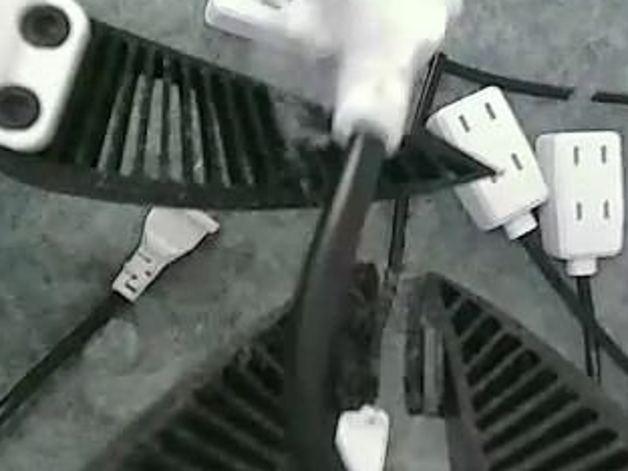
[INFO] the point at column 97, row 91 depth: 119 mm
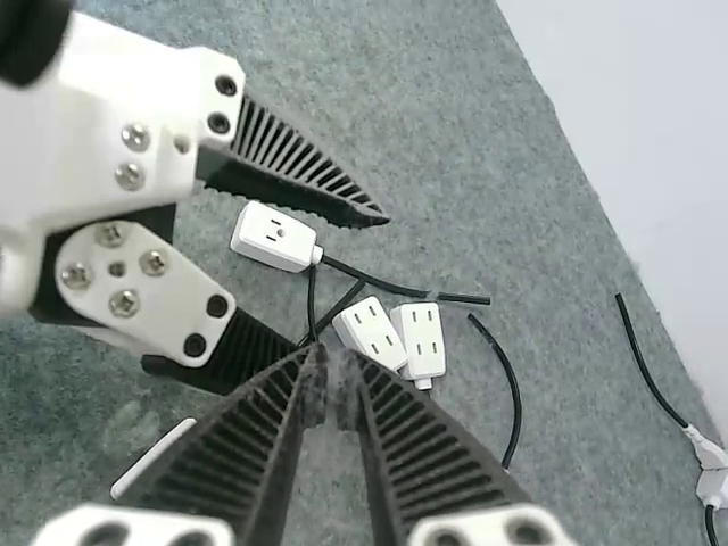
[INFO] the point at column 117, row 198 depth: 115 mm
